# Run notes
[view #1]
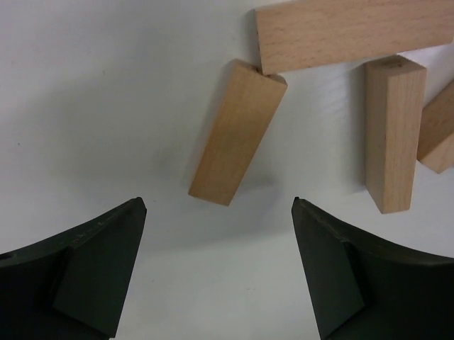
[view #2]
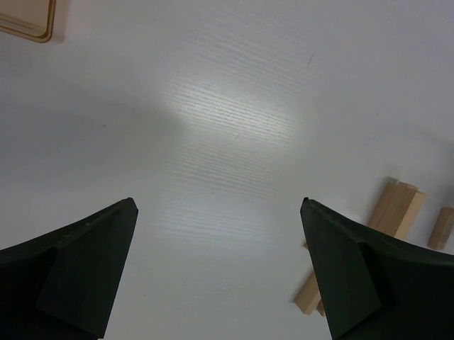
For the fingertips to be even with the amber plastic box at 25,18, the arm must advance 130 millimeters.
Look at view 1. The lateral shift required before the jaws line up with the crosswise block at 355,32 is 56 millimeters to the right.
